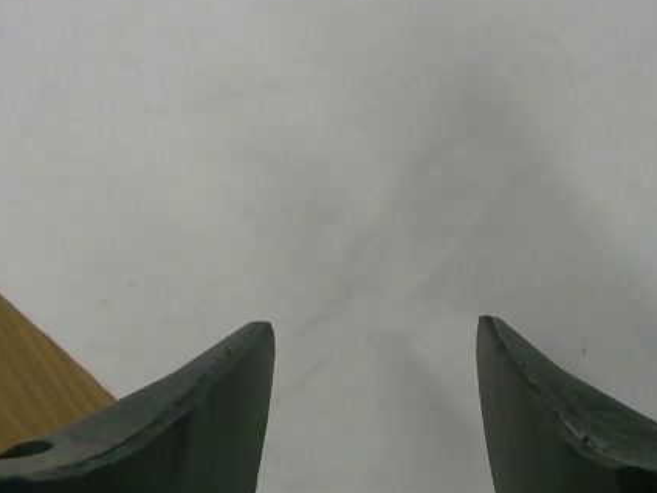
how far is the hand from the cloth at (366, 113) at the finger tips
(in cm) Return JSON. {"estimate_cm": 10.9}
